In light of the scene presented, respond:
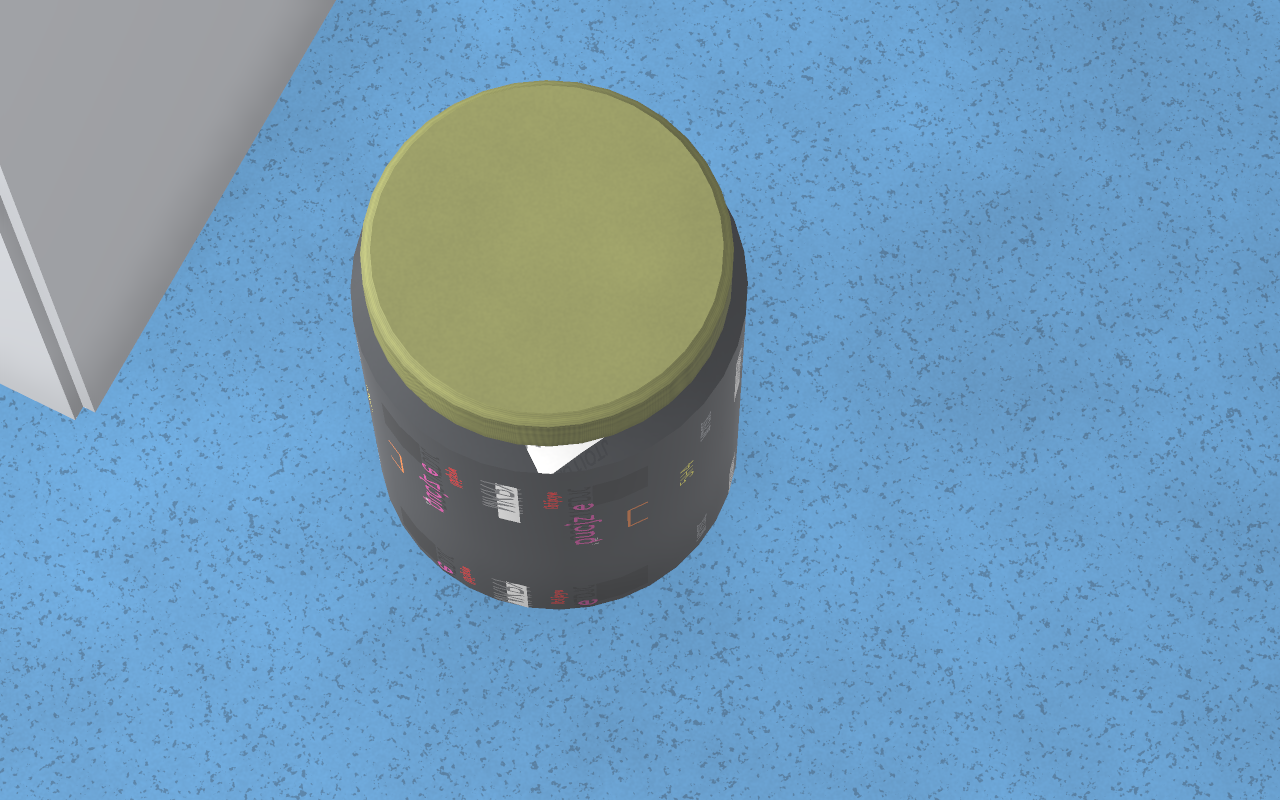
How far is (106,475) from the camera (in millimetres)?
870

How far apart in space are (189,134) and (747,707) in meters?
0.169

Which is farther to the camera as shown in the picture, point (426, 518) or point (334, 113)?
point (334, 113)

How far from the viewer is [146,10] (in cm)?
78.6

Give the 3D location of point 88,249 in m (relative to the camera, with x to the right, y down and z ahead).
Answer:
(-0.112, -0.031, 0.819)

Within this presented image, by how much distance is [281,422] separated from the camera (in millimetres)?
874

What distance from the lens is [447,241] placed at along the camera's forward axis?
0.763 meters

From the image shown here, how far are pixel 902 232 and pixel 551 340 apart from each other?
15.4cm

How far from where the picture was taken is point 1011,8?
907mm

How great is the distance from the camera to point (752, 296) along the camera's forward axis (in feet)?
2.899

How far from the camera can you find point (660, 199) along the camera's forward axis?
0.766 meters

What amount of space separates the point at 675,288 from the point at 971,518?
0.133 m

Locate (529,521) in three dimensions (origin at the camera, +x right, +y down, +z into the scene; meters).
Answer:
(-0.022, 0.024, 0.797)

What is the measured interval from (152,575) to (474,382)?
0.451 feet

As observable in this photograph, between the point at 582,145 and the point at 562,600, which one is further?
the point at 562,600

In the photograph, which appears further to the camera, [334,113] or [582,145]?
[334,113]

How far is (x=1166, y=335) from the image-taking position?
880 millimetres
